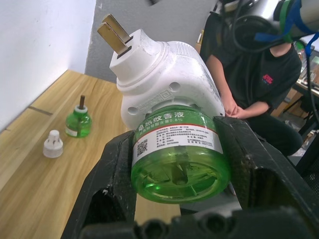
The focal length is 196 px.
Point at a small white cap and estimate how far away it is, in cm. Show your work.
Pixel: (52, 143)
Edges: (53, 130), (53, 158)
Size in pixels = 158 - 130 = 28 px
Actual size ≈ 4.1 cm
Depth = focal length * actual size / size in pixels = 196 * 4.1 / 28 = 28.7 cm
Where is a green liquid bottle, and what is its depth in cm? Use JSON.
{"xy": [177, 160], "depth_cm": 7.1}
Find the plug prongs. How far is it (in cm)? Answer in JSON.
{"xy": [115, 34], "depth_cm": 10.0}
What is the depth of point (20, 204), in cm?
21.3
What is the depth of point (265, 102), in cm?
99.0
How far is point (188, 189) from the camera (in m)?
0.088
